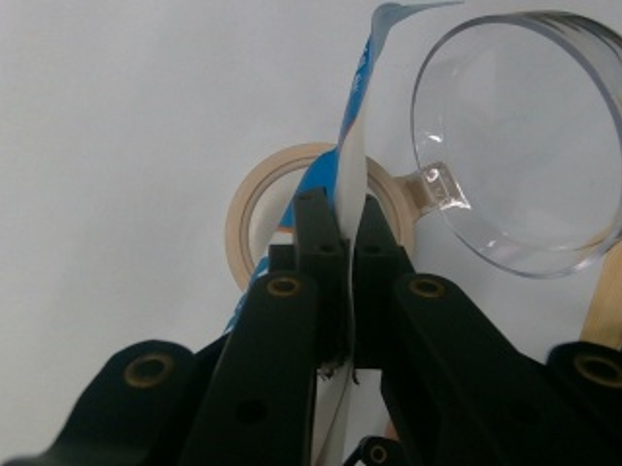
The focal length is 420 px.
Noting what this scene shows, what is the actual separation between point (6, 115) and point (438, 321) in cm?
30.3

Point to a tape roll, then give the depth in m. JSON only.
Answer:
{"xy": [245, 208], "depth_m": 0.176}

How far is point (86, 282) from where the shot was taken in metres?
0.26

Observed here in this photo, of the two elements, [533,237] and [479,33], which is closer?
[479,33]

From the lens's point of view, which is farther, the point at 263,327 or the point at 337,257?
the point at 337,257

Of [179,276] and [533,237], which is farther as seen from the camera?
[179,276]

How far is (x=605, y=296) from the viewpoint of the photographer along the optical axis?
0.28 meters

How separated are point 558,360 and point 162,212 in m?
0.24

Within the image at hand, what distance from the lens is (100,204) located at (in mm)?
263

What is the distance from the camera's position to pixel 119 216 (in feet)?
0.86

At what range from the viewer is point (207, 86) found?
0.27 metres

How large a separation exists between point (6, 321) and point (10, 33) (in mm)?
184

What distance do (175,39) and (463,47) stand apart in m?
0.21

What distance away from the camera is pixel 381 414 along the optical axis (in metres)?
0.26

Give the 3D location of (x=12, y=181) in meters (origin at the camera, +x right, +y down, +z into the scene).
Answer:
(-0.188, -0.033, 0.261)

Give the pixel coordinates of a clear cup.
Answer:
[543, 146]

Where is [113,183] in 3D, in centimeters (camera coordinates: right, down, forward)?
(-12.5, -3.1, 26.4)

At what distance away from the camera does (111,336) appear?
0.26 metres

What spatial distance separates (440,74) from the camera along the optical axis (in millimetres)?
138
